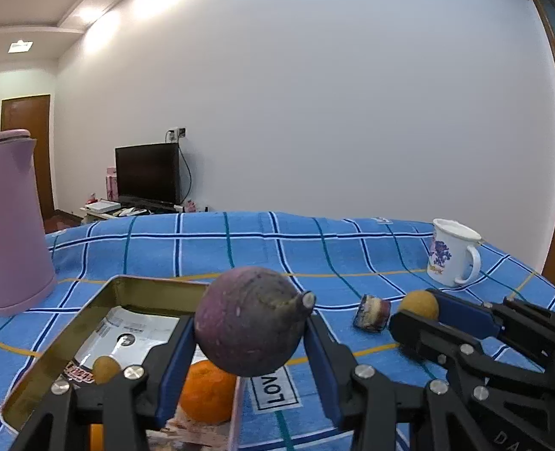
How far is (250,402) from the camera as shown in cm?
16.3

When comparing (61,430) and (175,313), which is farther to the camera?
(175,313)

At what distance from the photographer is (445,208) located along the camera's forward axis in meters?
1.144

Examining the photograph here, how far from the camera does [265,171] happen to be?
1530mm

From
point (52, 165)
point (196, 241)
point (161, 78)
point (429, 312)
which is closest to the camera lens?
point (429, 312)

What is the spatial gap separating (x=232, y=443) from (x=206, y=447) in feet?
0.064

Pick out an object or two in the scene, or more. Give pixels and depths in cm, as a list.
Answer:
- pink tin (44, 373): 10.7 cm

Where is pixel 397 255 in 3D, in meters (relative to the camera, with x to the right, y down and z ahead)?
(0.223, 0.049, 0.447)

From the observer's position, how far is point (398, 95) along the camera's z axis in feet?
3.696

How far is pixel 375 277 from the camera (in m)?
0.387

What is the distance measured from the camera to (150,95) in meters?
1.763

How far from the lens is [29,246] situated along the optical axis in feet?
0.710

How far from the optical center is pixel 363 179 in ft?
4.299

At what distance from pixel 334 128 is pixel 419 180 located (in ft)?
1.701

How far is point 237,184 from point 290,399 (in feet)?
5.029

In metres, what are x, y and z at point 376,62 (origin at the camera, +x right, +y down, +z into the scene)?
(0.545, -0.879, 1.123)

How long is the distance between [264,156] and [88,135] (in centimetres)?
223.8

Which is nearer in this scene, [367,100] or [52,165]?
[367,100]
